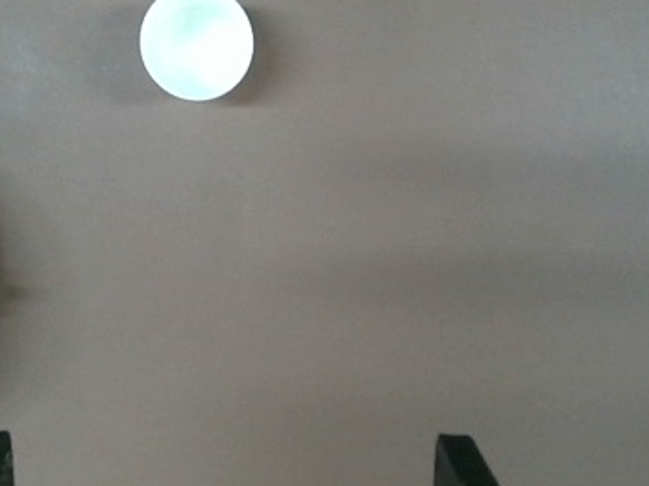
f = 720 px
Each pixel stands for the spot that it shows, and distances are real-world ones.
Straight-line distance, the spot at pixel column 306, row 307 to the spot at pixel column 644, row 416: 30.4 cm.
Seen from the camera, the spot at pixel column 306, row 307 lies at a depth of 59.4 cm.
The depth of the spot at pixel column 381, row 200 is 58.5 cm.
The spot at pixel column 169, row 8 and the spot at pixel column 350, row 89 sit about 16.1 cm from each other.
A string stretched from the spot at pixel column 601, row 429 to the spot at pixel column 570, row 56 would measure 31.5 cm.
